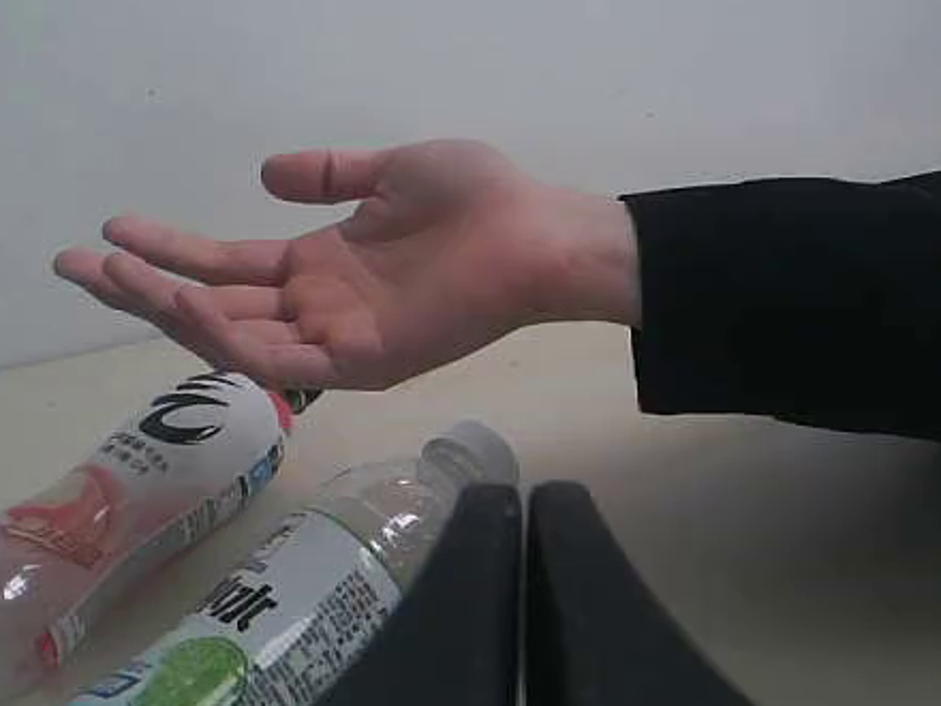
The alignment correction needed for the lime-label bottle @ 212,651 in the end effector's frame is 9.8 centimetres left and 16.2 centimetres down.
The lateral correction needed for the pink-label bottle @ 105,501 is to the left.
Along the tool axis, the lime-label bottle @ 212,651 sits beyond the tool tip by 17.7 centimetres.
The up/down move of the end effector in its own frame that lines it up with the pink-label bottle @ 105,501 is 17.8 centimetres down.
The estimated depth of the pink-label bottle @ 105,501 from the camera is 45.2 centimetres.
